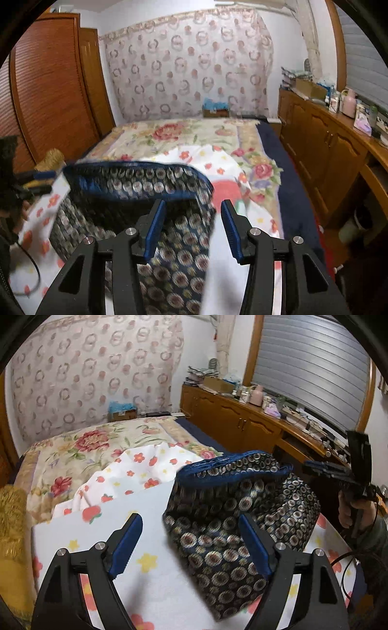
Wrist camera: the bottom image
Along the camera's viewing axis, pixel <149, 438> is 0.94 metres out.
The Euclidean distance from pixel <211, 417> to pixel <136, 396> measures 0.96 metres.
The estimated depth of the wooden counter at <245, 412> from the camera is 1.23 metres.
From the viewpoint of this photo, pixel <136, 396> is 1.57 metres away.
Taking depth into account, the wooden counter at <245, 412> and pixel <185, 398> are 1.00 metres apart.
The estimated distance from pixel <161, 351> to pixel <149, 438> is 1.33 metres.
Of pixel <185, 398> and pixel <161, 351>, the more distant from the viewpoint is pixel <185, 398>.
